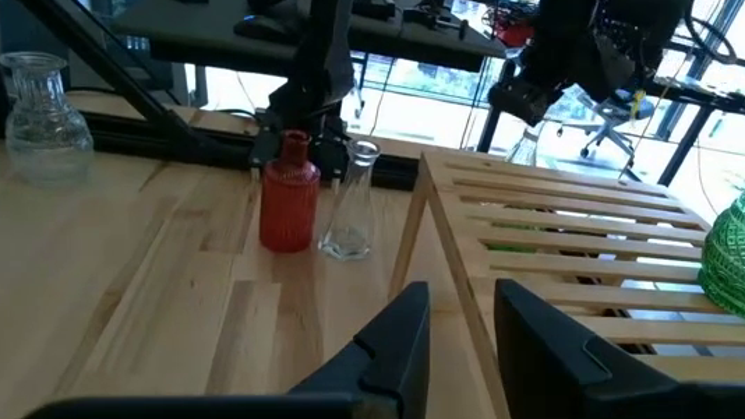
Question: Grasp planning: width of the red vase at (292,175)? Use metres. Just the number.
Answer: 0.055

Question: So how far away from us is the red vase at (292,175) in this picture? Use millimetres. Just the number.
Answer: 462

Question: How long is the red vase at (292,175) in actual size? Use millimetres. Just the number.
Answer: 129

